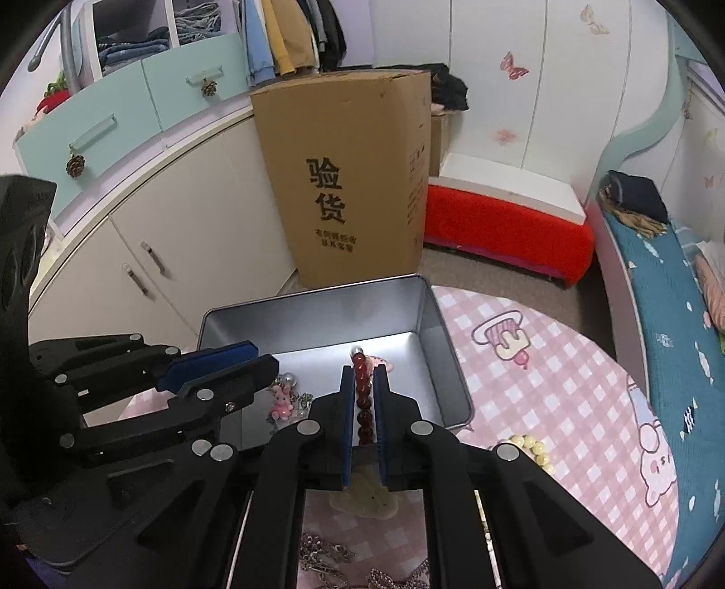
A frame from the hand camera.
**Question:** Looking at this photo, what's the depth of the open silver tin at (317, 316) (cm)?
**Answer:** 18.4 centimetres

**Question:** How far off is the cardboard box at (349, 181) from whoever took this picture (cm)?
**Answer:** 71.3 centimetres

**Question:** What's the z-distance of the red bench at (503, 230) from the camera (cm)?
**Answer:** 101.0 centimetres

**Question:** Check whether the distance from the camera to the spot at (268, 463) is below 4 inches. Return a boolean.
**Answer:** true

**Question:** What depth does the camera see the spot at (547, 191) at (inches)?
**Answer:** 36.6 inches

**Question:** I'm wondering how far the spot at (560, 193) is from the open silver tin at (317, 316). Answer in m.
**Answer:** 1.252 metres

